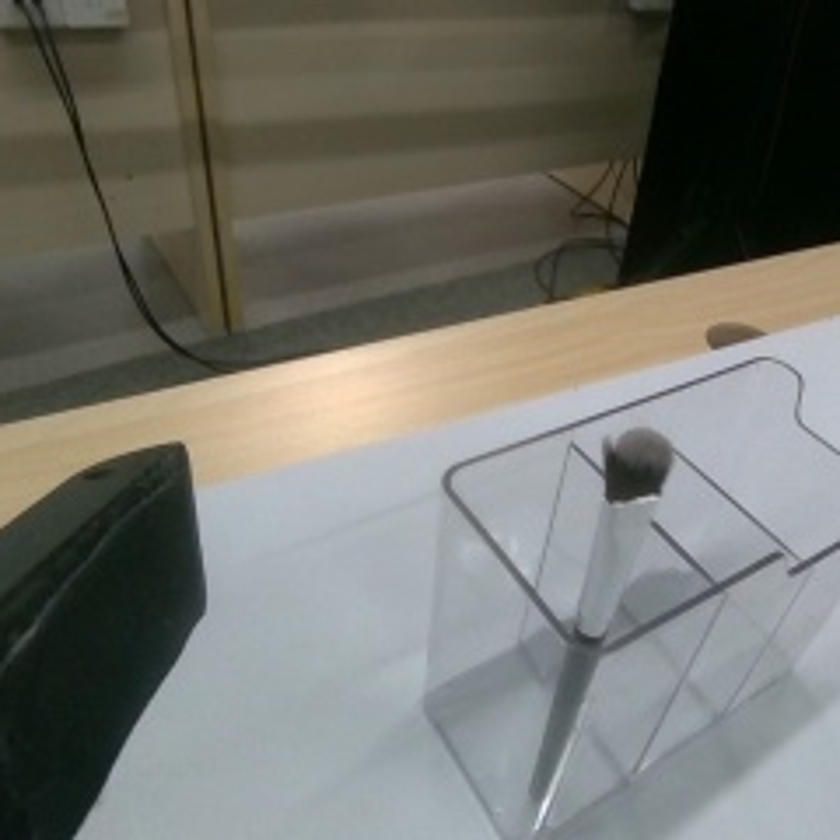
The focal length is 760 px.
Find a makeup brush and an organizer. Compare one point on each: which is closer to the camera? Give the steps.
Makeup brush: at (638, 453), depth ~ 11.7 cm
Organizer: at (726, 509), depth ~ 22.4 cm
Comparison: 11.7 < 22.4
Closer to the camera: makeup brush
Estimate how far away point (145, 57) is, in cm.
115.0
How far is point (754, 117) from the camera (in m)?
1.361
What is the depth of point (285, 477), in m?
0.319
